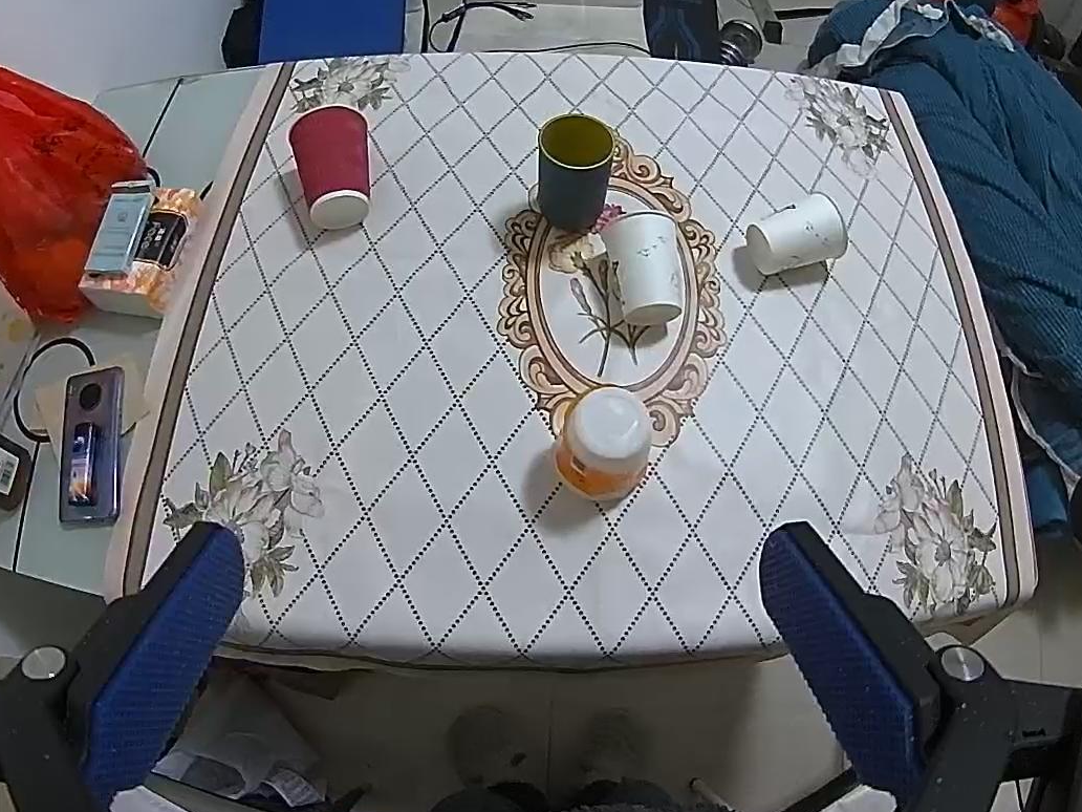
1. Can the camera see the table right now? Return a boolean.
true
2. Give a pixel on a phone, and its distance along the optical axis in millimetres.
(90, 446), 541 millimetres
3. From where this photo was taken, how far away is the red bag (millimetres)?
518 millimetres
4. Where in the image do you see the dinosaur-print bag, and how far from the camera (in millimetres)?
I don't see the dinosaur-print bag anywhere in the frame.
